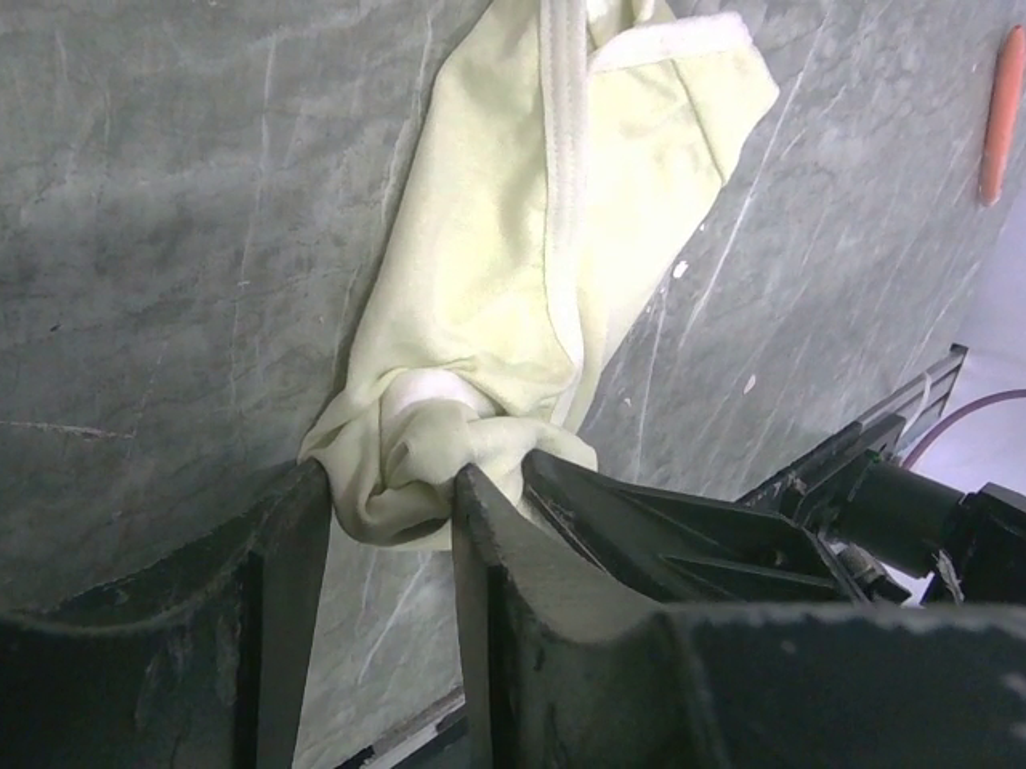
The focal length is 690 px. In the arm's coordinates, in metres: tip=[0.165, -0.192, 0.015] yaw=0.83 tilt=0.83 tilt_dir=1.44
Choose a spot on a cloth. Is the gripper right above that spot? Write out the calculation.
Cloth: at (605, 100)
Where the gripper would land: (383, 469)
Error right in the picture ≈ 0.066 m
Error up in the picture ≈ 0.072 m
Picture right, in the arm's axes = (cos(yaw), sin(yaw)) = (cos(0.83), sin(0.83)) = (0.675, 0.738)
Picture up, in the arm's axes = (-sin(yaw), cos(yaw)) = (-0.738, 0.675)
Move = error right · picture right + error up · picture up = 0.066 · (0.675, 0.738) + 0.072 · (-0.738, 0.675) = (-0.009, 0.097) m
Target = tip + move = (0.165, -0.192) + (-0.009, 0.097) = (0.156, -0.095) m
Distance to move = √((-0.009)² + 0.097²) = 0.097 m
Lined up (within 0.02 m)? 0.097 ≥ 0.02, so no
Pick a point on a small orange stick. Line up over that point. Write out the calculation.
Small orange stick: at (1010, 68)
Where the gripper would land: (383, 469)
Error right in the picture ≈ 0.434 m
Error up in the picture ≈ 0.077 m
Picture right, in the arm's axes = (cos(yaw), sin(yaw)) = (cos(0.83), sin(0.83)) = (0.675, 0.738)
Picture up, in the arm's axes = (-sin(yaw), cos(yaw)) = (-0.738, 0.675)
Move = error right · picture right + error up · picture up = 0.434 · (0.675, 0.738) + 0.077 · (-0.738, 0.675) = (0.236, 0.372) m
Target = tip + move = (0.165, -0.192) + (0.236, 0.372) = (0.401, 0.180) m
Distance to move = √(0.236² + 0.372²) = 0.441 m
Lined up to begin with (within 0.02 m)? 0.441 ≥ 0.02, so no
